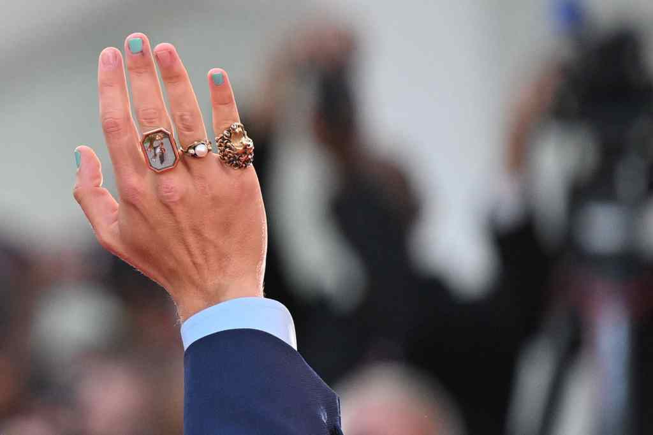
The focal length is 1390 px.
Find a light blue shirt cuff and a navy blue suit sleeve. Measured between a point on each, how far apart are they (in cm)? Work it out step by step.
Light blue shirt cuff: pixel (242, 319), depth ≈ 102.2 cm
Navy blue suit sleeve: pixel (254, 388), depth ≈ 99.5 cm
Gap in the image plane ≈ 4.8 cm
Depth gap = 102.2 − 99.5 = 2.7 cm
Straight-line distance = √(gap in the image plane² + depth gap²) = √(4.8² + 2.7²) = 5.5 cm
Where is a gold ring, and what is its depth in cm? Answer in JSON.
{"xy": [236, 147], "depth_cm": 105.0}
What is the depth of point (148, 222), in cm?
105.5
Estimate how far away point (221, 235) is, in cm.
106.5
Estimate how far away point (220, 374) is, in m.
0.996
